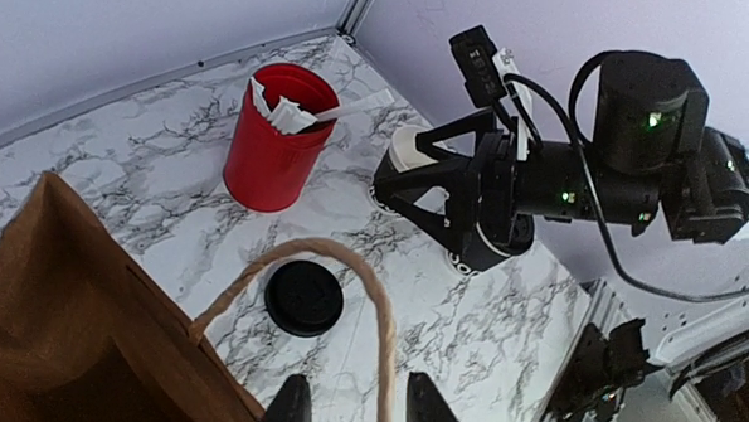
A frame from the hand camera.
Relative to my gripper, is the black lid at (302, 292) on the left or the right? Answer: Left
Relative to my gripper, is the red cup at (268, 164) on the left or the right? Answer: Left
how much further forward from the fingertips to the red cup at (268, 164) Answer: 13.8in
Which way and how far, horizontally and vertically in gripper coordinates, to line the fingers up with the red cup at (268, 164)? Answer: Left by 3.7in; down by 3.8in
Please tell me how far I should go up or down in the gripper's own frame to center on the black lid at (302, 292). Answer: Down by 8.8in
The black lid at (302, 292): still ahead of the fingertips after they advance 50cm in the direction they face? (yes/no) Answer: No
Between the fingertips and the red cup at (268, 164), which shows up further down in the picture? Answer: The fingertips
